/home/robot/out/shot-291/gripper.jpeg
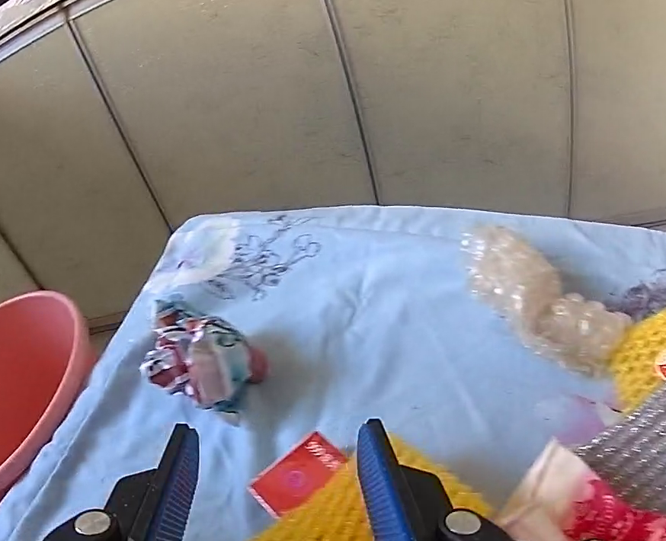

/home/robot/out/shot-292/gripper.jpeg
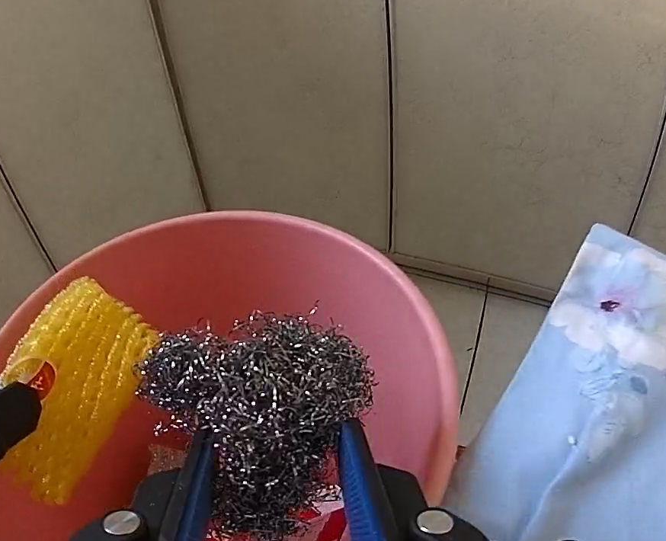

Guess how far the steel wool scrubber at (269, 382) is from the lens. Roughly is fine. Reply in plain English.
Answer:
Around 5 inches.
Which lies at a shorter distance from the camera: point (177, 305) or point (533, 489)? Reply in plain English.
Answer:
Closer: point (533, 489)
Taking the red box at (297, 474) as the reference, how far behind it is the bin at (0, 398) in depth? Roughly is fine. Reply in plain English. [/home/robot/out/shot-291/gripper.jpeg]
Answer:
About 8 inches further away.
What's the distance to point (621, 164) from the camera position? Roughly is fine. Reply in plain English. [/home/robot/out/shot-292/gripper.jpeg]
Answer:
22 inches from the camera.
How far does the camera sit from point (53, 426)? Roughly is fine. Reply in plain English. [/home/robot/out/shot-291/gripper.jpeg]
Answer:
10 inches or so.
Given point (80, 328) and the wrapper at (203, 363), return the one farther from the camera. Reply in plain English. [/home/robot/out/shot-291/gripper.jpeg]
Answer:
I think point (80, 328).
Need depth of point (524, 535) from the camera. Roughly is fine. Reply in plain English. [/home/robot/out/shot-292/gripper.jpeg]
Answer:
I'd say 5 inches.
